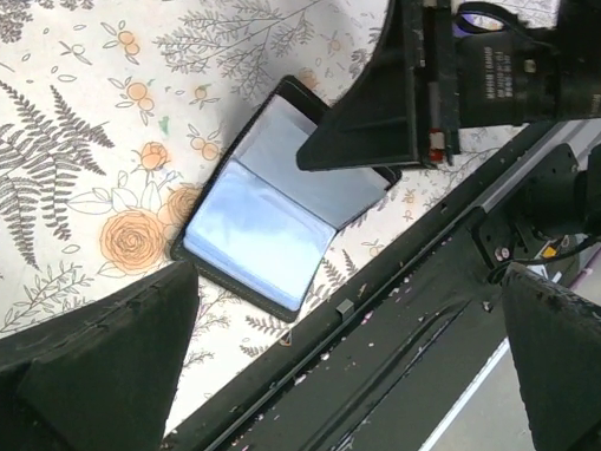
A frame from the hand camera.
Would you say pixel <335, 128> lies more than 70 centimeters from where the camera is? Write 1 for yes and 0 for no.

0

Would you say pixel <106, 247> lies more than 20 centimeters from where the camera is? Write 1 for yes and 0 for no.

1

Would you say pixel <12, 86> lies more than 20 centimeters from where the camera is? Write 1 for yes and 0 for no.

1

